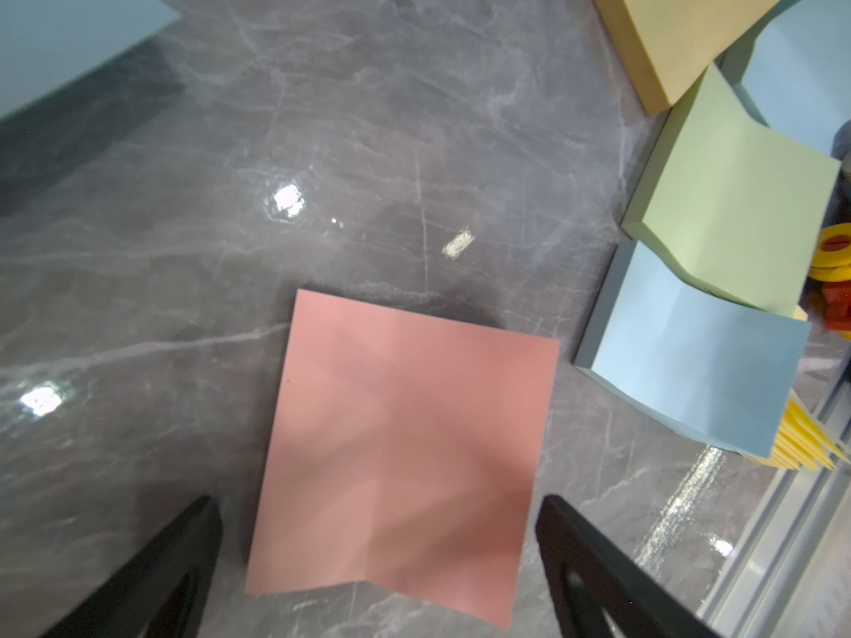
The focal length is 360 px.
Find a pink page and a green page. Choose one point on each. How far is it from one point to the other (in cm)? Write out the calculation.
Pink page: at (411, 413), depth ≈ 9.9 cm
Green page: at (734, 189), depth ≈ 15.3 cm
Offset across the image ≈ 16.3 cm
Depth offset = 15.3 − 9.9 = 5.4 cm
Straight-line distance = √(offset across the image² + depth offset²) = √(16.3² + 5.4²) = 17.2 cm
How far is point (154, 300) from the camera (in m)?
0.091
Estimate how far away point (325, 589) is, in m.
0.110
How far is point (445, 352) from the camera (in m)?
0.100
